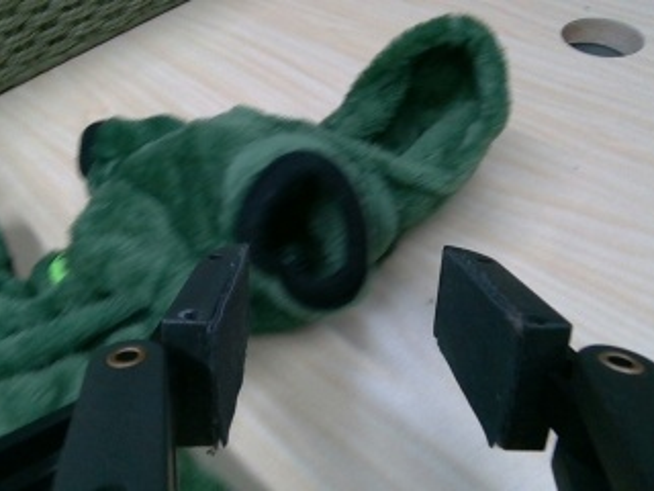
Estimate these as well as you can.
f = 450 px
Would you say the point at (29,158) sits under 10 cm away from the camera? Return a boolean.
false
